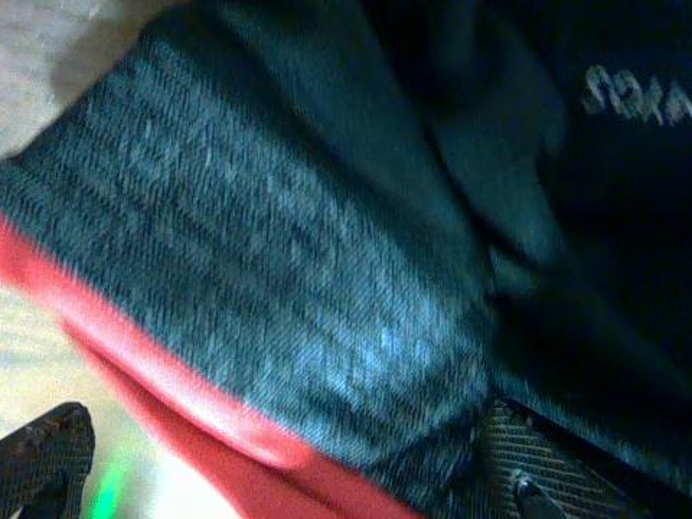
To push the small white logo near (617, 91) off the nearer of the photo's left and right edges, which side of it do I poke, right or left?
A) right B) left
B) left

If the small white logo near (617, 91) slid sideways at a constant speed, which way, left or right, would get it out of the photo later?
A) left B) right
A) left

